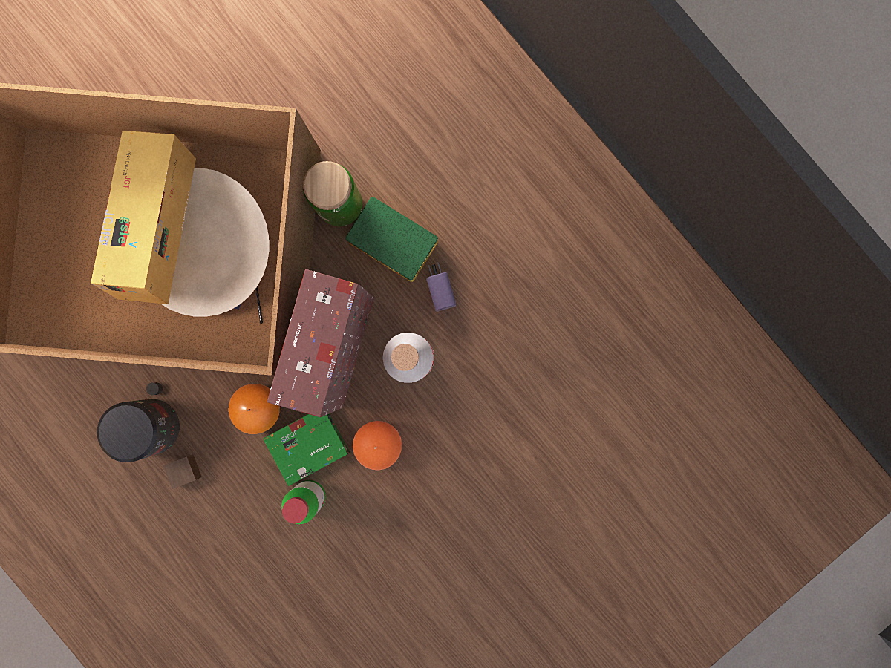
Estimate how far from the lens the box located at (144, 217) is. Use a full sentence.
The camera depth at the box located at (144, 217) is 1.17m.
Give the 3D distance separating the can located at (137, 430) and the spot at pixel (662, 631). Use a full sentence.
The straight-line distance between the can located at (137, 430) and the spot at pixel (662, 631) is 0.72m.
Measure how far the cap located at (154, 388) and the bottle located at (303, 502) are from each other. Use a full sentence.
The real-world distance between the cap located at (154, 388) and the bottle located at (303, 502) is approximately 0.27m.
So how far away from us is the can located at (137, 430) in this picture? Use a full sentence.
Measured from the camera, the can located at (137, 430) is 1.21m away.
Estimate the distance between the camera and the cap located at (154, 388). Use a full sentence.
The camera depth at the cap located at (154, 388) is 1.30m.
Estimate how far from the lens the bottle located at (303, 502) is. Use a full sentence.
The camera is separated from the bottle located at (303, 502) by 1.19m.
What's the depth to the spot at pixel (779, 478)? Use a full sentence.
In camera coordinates, the spot at pixel (779, 478) has a depth of 1.31m.
